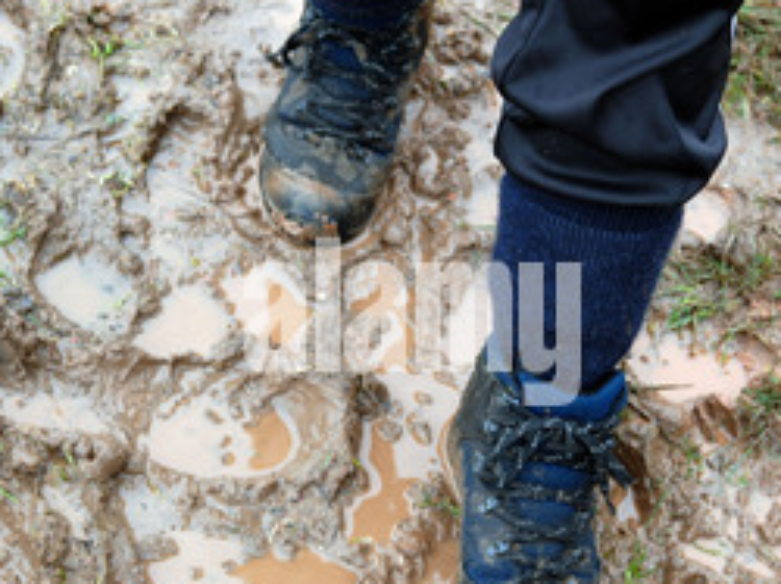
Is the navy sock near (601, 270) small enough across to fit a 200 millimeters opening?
yes
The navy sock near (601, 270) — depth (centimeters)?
131.5
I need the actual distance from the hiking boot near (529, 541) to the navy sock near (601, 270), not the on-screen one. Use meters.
0.247
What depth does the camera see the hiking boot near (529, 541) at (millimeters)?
1465
